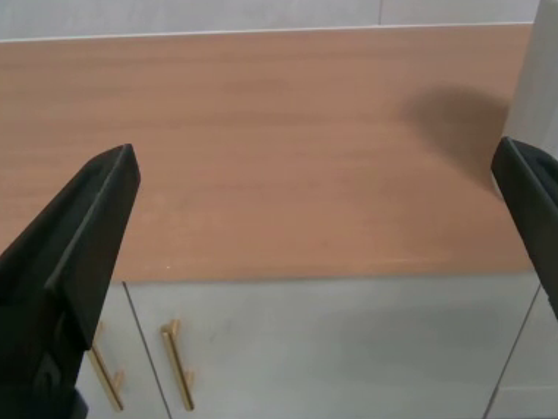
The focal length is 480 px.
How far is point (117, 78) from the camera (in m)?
0.76
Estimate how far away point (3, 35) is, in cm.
89.6
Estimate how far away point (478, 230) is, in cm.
45.6
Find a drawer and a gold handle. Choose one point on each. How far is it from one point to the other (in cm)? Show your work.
Drawer: at (358, 349), depth ≈ 51.6 cm
Gold handle: at (172, 328), depth ≈ 46.9 cm
Gap across the image ≈ 19.5 cm
Depth gap = 51.6 - 46.9 = 4.7 cm
Total distance = sqrt(gap across the image^2 + depth gap^2) = sqrt(19.5^2 + 4.7^2) = 20.1 cm
